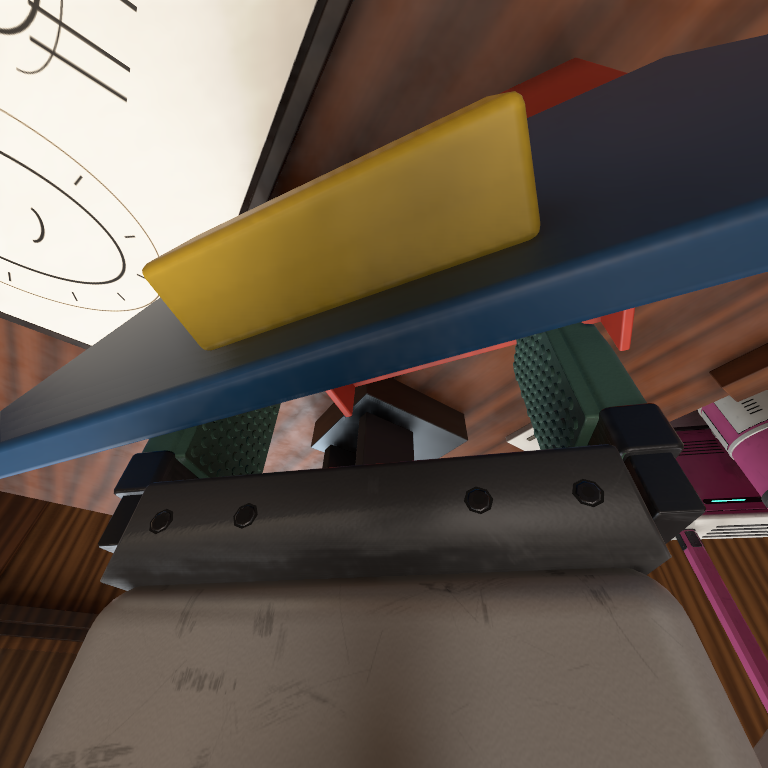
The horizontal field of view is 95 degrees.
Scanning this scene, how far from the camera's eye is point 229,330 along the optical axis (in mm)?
71

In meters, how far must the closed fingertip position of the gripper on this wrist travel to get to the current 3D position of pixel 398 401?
0.34

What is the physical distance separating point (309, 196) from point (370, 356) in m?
0.03

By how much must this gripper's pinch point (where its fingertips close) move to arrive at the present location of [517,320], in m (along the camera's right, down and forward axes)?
(0.019, 0.004, -0.079)

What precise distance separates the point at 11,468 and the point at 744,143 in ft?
0.54

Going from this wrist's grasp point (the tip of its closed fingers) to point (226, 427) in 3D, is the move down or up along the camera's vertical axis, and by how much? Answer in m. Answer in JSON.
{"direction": "down", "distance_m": 0.026}

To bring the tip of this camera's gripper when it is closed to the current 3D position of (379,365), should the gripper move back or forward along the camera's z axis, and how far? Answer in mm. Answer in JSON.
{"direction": "back", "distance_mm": 72}

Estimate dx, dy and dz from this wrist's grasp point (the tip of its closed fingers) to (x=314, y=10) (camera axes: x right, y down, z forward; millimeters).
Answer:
(-46, -234, 102)

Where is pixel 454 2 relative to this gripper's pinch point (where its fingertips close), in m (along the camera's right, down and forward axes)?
(0.046, -0.235, 0.098)

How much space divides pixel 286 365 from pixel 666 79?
15.8 centimetres

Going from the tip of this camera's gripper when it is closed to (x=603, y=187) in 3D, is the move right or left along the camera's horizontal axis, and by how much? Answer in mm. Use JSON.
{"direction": "right", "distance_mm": 39}

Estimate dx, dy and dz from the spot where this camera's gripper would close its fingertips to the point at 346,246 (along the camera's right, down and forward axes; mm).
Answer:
(-7, -10, -72)

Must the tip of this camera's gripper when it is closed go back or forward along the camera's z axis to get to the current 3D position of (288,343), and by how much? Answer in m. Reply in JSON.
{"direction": "back", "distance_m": 0.068}

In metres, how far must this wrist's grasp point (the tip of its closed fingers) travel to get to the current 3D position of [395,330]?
0.08

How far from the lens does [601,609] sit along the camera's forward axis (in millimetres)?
47

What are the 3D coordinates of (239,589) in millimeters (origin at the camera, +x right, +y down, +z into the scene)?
(-24, 35, 59)

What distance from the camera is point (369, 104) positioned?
26.9cm

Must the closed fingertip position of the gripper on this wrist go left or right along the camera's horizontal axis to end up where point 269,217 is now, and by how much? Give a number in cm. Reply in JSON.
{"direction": "left", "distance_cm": 1.9}

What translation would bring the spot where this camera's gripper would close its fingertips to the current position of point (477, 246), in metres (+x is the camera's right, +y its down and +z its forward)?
(0.015, -0.009, -0.074)

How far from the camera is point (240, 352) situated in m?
0.07
